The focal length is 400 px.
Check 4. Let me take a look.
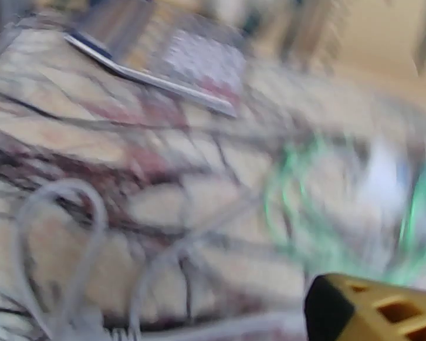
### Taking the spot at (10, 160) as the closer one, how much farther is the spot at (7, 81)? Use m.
0.049 metres

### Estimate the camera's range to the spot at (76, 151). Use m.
0.289 metres

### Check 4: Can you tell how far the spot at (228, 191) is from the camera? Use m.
0.299 metres

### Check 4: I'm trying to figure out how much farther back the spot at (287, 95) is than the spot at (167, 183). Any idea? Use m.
0.094 metres

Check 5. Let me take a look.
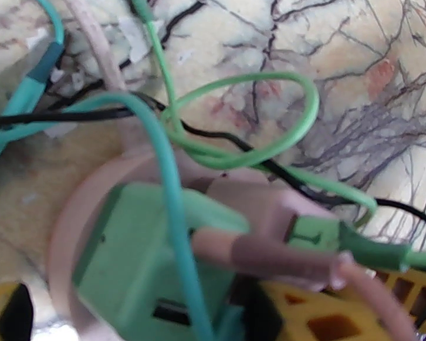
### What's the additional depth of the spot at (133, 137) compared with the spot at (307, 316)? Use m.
0.085 metres

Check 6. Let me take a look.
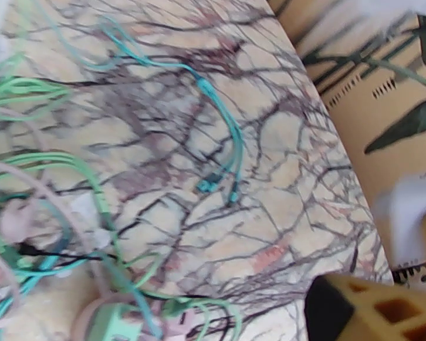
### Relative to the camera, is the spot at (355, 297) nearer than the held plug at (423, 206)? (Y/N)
Y

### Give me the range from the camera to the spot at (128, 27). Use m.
0.495 metres

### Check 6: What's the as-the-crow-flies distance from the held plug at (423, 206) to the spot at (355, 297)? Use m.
0.135 metres

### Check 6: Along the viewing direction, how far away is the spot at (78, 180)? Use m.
0.372 metres

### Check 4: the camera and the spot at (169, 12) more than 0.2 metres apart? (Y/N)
Y

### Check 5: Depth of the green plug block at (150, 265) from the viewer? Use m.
0.095 metres

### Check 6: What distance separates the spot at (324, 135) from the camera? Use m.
0.683 metres

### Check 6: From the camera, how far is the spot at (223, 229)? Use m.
0.460 metres

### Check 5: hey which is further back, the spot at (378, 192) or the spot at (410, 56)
the spot at (410, 56)

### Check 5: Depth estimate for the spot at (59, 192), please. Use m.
0.145 metres

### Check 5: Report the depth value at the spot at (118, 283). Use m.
0.098 metres

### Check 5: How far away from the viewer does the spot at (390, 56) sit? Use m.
0.313 metres

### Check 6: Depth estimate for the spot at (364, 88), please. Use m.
0.725 metres

